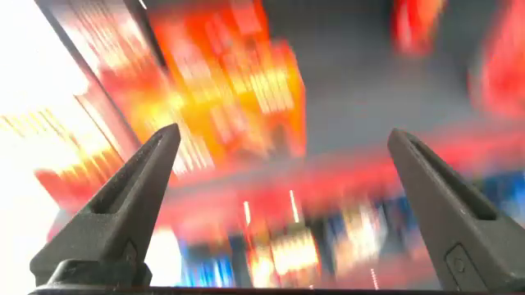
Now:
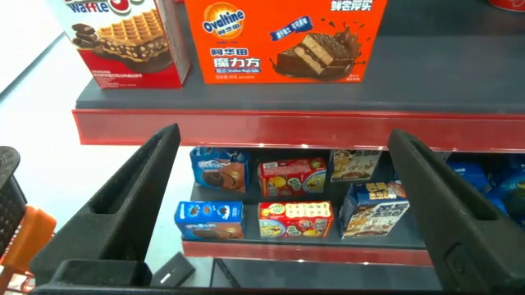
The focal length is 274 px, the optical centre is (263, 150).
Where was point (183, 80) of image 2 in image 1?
hidden
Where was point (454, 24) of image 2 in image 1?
[367, 55]
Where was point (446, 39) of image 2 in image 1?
[364, 71]
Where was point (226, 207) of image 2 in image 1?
[213, 263]
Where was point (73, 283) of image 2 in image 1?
on the gripper
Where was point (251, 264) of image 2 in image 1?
out of view
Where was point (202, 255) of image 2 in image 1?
out of view
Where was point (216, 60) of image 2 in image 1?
hidden
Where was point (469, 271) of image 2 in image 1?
on the gripper
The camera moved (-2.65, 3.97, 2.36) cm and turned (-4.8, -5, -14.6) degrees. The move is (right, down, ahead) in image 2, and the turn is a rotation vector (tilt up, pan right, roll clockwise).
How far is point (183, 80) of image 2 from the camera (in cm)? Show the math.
Same point in image 1: hidden, so can't triangulate
Depth ≈ 28.8 cm
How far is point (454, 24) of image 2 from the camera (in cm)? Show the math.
Same point in image 1: (367, 55)
Lens distortion: small
With the camera's turn undone = (367, 55) rotated by (4.8, 5, 14.6) degrees = (424, 59)
Shift in y = 59 − 24 = 35 px
Pixels from centre = 59 − 150 = -91 px
Depth = (focal length × move down − pixels from centre × move ahead) / shift = (274 × 3.97 − (-91) × 2.36) / 35 = (1087.78 − (-214.76)) / 35 = 1302.54 / 35 = 37.2 cm
